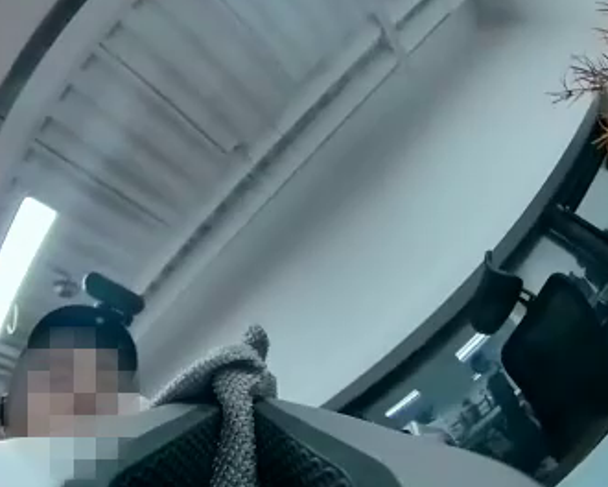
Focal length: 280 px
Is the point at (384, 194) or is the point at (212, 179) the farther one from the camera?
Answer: the point at (384, 194)
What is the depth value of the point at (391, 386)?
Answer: about 1.69 m
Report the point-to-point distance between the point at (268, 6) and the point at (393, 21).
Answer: about 0.91 m
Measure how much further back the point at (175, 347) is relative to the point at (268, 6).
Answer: about 0.76 m
